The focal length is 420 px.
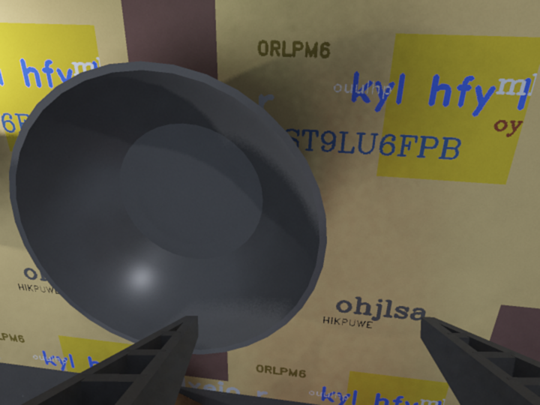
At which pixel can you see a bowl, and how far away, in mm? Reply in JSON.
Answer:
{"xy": [167, 205], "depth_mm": 216}

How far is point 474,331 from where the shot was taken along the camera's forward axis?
8.96 inches

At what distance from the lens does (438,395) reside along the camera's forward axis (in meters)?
0.251

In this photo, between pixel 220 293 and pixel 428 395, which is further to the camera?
pixel 428 395

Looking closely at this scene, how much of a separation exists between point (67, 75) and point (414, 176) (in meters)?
0.170

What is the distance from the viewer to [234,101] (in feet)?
0.524

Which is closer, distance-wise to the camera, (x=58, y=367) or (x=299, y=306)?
(x=299, y=306)

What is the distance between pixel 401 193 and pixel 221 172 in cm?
8.7

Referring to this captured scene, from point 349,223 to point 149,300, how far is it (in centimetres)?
11.1

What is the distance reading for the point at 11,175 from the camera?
177 millimetres

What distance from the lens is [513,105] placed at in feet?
0.579

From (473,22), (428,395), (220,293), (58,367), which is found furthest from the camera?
(58,367)

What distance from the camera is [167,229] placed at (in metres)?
0.222

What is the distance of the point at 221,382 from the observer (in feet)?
0.892

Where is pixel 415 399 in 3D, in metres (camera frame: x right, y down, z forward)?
(0.089, 0.120, 0.255)

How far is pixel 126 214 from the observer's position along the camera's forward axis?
0.724 ft

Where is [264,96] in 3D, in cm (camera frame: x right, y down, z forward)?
(-0.3, -4.8, 18.9)

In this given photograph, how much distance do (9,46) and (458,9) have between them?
0.198m
